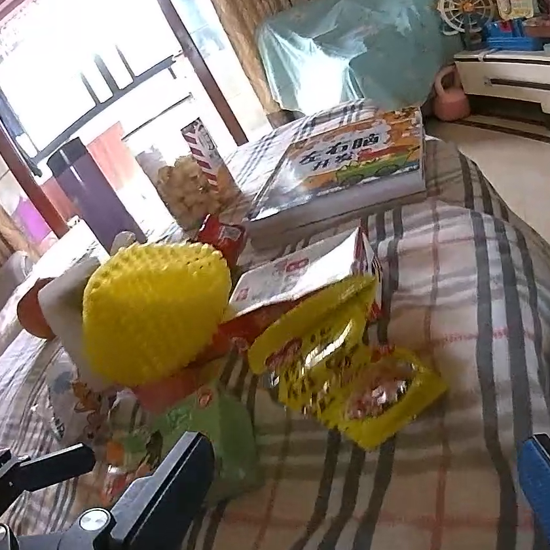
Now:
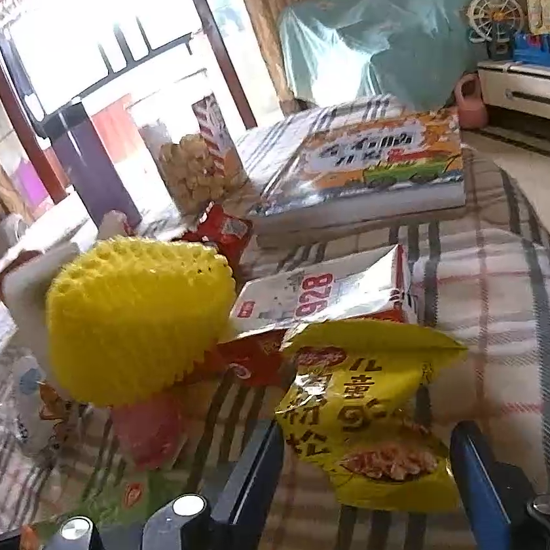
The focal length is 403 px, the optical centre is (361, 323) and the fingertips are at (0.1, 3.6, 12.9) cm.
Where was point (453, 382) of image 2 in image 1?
[406, 327]
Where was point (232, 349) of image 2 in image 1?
[232, 326]
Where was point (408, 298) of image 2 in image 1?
[372, 269]
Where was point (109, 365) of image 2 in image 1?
[136, 349]
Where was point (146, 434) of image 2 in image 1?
[169, 408]
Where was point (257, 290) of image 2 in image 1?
[250, 279]
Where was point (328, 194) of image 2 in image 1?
[308, 195]
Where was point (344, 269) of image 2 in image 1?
[317, 252]
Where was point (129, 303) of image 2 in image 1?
[147, 297]
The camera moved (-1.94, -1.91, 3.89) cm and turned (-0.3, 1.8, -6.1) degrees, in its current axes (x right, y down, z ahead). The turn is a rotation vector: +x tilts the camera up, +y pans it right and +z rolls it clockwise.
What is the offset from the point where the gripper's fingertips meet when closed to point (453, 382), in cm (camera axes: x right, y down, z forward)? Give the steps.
Same point in image 1: (406, 327)
Lens distortion: small
With the camera's turn undone = (406, 327) rotated by (0.3, -1.8, 6.1) degrees = (393, 329)
Shift in x = 393 − 453 = -60 px
Pixels from centre = 393 − 361 = 32 px
Depth = (focal length × move right − pixels from centre × move ahead) ÷ shift = (403 × (-1.94) − 32 × 3.89) ÷ (-60) = (-781.82 − 124.48) ÷ (-60) = -906.3 ÷ (-60) = 15.1 cm
Right of the camera = (x − centre x) × depth ÷ focal length = (453 − 361) × 15.1 ÷ 403 = 3.4 cm
Down from the camera = (y − centre y) × depth ÷ focal length = (382 − 323) × 15.1 ÷ 403 = 2.2 cm
From the fingertips = (right, down, depth) − fingertips = (3.4, 2.2, 15.1) − (0.1, 3.6, 12.9) = (3.3, -1.4, 2.2) cm
Is that point where the fingertips would close? no
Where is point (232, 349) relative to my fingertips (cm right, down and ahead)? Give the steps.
Same point in image 1: (232, 326)
Lens distortion: small
With the camera's turn undone = (232, 326) rotated by (0.3, -1.8, 6.1) degrees = (218, 309)
Shift in y = 309 − 349 = -40 px
Pixels from centre = 309 − 323 = -14 px
Depth = (focal length × move down − pixels from centre × move ahead) ÷ shift = (403 × (-1.91) − (-14) × 3.89) ÷ (-40) = (-769.73 − (-54.46)) ÷ (-40) = -715.27 ÷ (-40) = 17.9 cm
Right of the camera ≈ -6.0 cm
Down from the camera ≈ 1.2 cm
From the fingertips = (right, down, depth) − fingertips = (-6.0, 1.2, 17.9) − (0.1, 3.6, 12.9) = (-6.1, -2.4, 5.0) cm
Is that point where the fingertips would close? no
